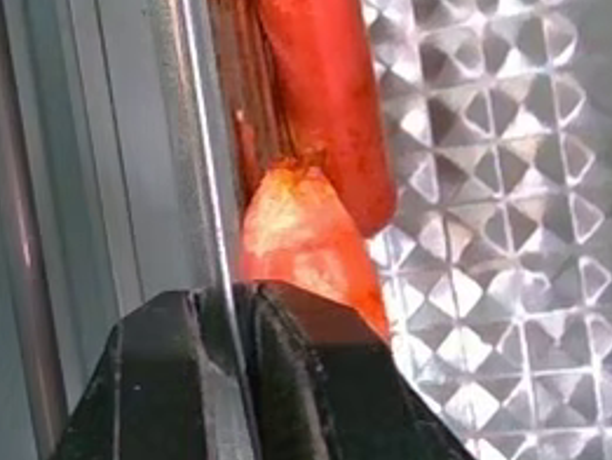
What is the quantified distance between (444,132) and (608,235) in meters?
0.052

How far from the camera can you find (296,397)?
0.073m

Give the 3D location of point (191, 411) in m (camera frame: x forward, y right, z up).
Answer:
(0.069, -0.009, -0.014)

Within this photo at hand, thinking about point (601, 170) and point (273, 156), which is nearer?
point (273, 156)

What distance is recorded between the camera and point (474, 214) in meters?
0.272

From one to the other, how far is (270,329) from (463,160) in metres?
0.197

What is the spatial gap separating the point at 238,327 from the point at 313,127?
2.82 inches

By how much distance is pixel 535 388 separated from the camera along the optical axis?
10.62 inches

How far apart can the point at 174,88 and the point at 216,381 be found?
0.106ft

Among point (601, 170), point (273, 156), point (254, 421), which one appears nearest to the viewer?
point (254, 421)

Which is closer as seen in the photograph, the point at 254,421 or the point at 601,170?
the point at 254,421

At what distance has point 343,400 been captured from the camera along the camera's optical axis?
0.235ft

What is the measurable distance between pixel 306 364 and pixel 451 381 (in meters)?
0.196

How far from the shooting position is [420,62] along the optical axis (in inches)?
10.56

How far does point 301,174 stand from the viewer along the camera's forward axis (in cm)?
11.0

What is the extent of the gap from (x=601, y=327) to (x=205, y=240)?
0.653 ft

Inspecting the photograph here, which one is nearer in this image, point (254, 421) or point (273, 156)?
point (254, 421)

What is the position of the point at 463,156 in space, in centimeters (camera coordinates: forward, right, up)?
(27.1, 4.2, 2.0)

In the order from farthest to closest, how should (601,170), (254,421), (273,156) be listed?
(601,170) → (273,156) → (254,421)

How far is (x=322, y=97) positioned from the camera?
0.148m

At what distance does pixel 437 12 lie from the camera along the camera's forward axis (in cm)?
26.7

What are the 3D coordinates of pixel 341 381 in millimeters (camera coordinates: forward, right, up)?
(73, 2, -12)

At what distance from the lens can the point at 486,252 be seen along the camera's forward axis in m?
0.273
